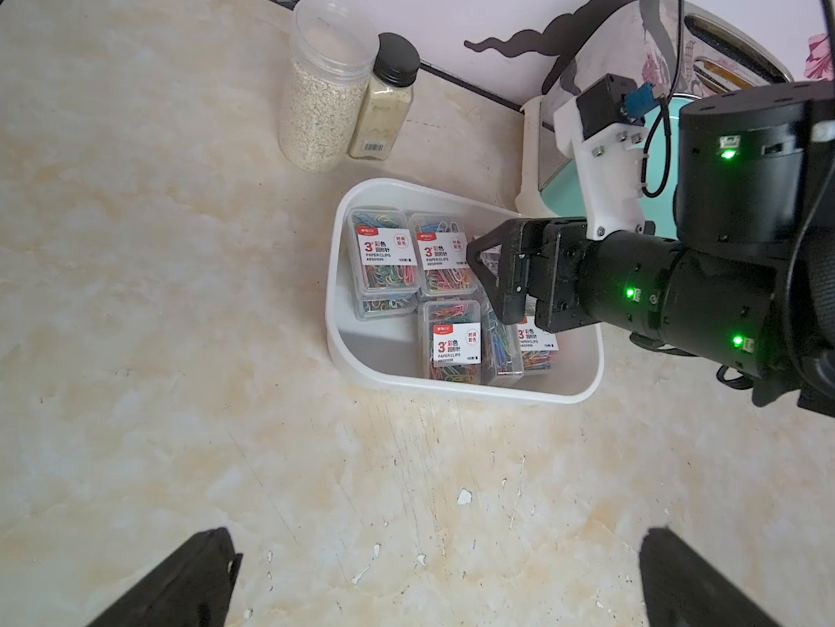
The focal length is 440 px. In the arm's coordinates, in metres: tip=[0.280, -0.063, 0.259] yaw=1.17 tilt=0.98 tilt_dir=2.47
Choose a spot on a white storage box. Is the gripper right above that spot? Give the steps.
White storage box: pixel (372, 350)
Where the gripper would land: (295, 546)
Offset right in the picture ≈ 0.045 m
Offset up in the picture ≈ 0.138 m
Picture right, in the arm's axes = (cos(yaw), sin(yaw)) = (cos(1.17), sin(1.17)) = (0.390, 0.921)
Picture up, in the arm's axes = (-sin(yaw), cos(yaw)) = (-0.921, 0.390)
Move = offset right × picture right + offset up × picture up = 0.045 × (0.390, 0.921) + 0.138 × (-0.921, 0.390) = (-0.110, 0.095) m
Goal = tip + move = (0.280, -0.063) + (-0.110, 0.095) = (0.170, 0.032) m
Distance to move = √((-0.110)² + 0.095²) = 0.145 m
Lined up (within 0.02 m)? 0.145 ≥ 0.02, so no
